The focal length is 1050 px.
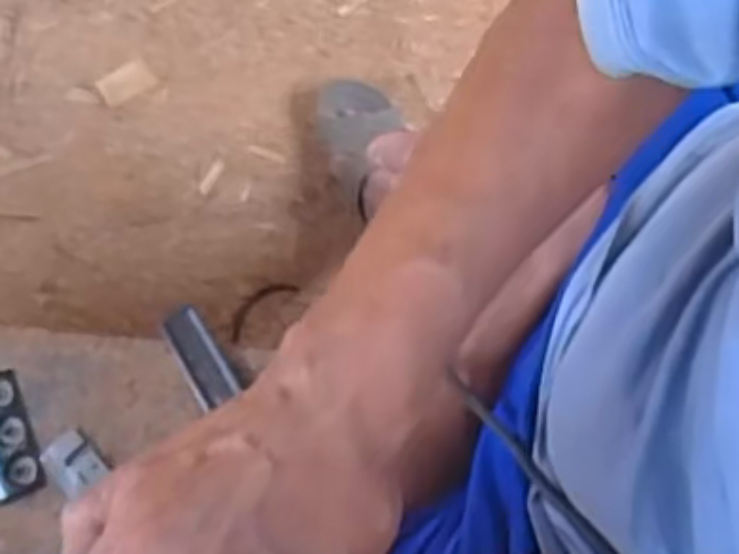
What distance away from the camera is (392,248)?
385mm

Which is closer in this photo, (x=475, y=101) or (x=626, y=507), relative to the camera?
(x=475, y=101)

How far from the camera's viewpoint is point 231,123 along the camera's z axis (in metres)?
1.379

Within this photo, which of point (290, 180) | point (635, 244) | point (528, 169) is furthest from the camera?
point (290, 180)

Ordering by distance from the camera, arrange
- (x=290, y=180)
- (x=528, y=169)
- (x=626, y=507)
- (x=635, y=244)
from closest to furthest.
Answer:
1. (x=528, y=169)
2. (x=626, y=507)
3. (x=635, y=244)
4. (x=290, y=180)

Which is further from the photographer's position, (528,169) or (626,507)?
(626,507)

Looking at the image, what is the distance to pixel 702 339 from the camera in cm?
45.0

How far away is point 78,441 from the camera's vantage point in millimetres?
654

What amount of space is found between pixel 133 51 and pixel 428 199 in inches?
44.59

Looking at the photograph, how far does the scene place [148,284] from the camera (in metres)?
1.336

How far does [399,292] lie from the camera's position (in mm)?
379

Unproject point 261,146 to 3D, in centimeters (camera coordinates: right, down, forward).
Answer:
(-14.1, -17.1, 136.6)

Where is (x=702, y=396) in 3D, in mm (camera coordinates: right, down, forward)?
(137, 48, 442)

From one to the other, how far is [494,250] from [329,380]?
7.5 centimetres

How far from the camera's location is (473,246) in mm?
379

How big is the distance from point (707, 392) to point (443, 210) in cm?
14.0

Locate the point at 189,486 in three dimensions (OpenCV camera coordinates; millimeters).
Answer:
(-61, 71, 363)

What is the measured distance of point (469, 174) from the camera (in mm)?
387

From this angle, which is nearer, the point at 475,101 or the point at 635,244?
the point at 475,101

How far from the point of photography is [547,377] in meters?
0.545

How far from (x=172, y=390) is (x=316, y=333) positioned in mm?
296

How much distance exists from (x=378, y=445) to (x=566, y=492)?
166 millimetres

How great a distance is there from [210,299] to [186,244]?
84 mm
